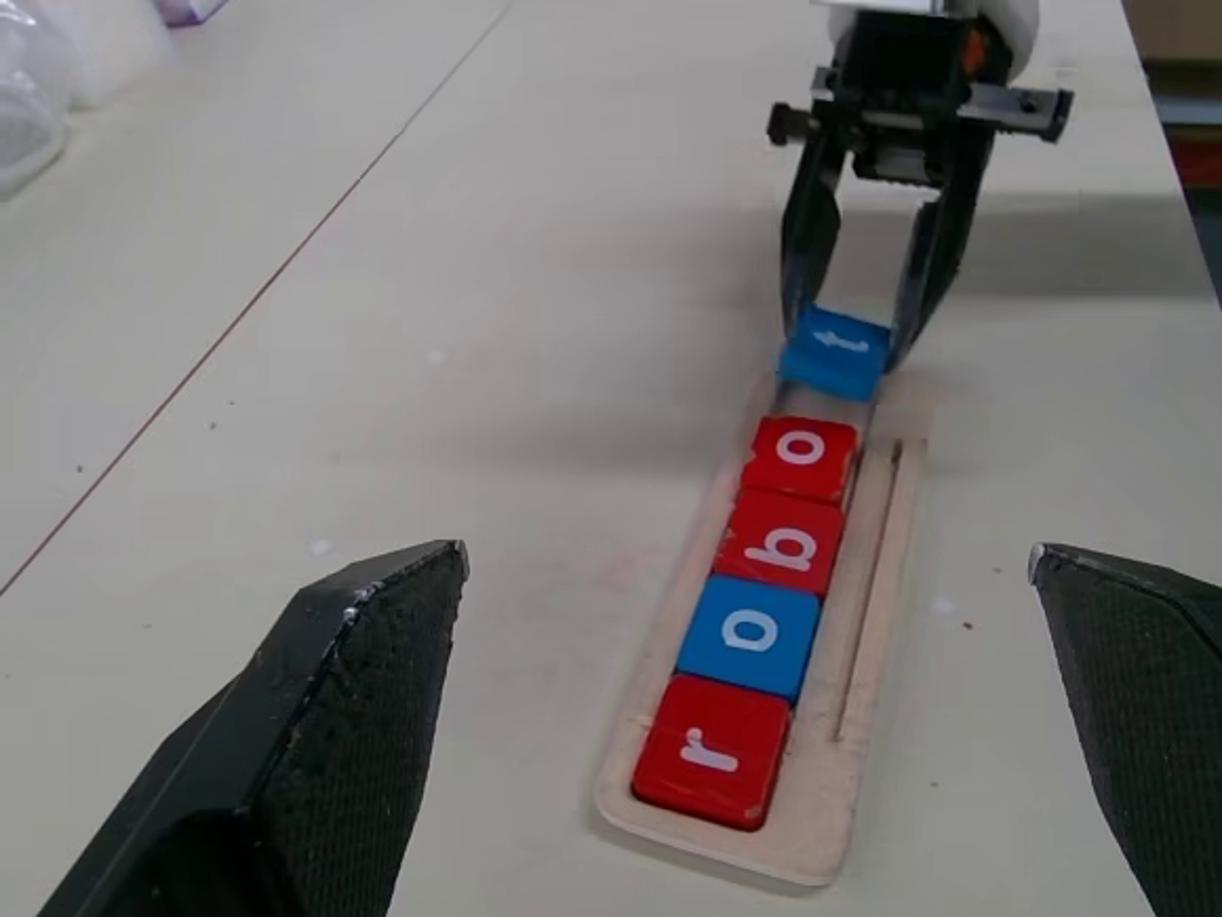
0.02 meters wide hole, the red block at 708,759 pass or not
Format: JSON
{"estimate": false}
